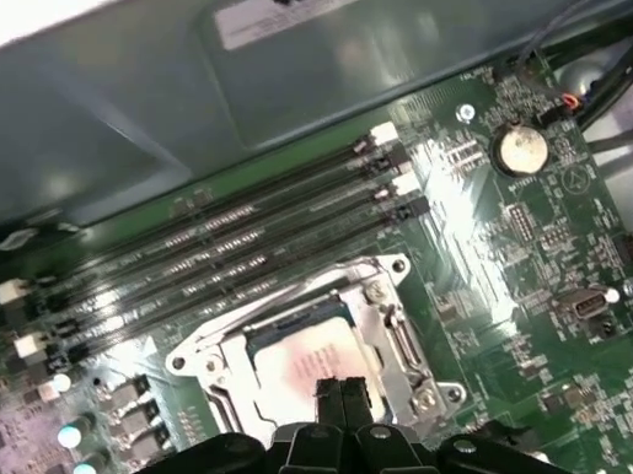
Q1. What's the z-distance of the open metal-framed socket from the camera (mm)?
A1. around 188 millimetres

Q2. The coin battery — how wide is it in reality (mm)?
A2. around 23 millimetres

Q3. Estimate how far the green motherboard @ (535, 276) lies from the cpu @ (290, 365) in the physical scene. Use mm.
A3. around 106 millimetres

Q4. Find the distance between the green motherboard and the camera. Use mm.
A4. around 200 millimetres

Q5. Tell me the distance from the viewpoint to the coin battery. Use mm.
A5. around 198 millimetres

